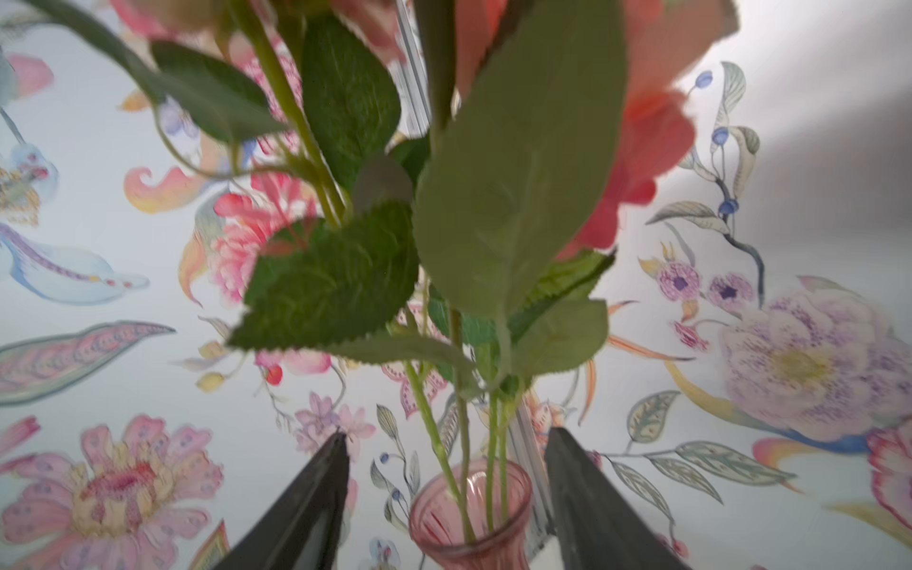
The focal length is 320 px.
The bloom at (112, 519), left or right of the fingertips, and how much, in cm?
left: 31.4 centimeters

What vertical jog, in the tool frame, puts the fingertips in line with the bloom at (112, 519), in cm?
down: 23.9 centimeters

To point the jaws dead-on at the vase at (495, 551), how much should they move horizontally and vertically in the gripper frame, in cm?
right: 3.0 centimeters, down: 14.1 centimeters

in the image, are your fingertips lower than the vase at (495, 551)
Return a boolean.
false

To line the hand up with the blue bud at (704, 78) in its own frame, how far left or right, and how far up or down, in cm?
right: 22.0 centimeters, up: 10.6 centimeters

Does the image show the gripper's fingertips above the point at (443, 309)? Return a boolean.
false

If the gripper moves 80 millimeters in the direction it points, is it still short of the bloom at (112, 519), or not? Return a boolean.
true

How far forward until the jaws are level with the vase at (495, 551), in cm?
4.1 centimeters

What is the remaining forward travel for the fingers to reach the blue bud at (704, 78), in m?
0.253 meters

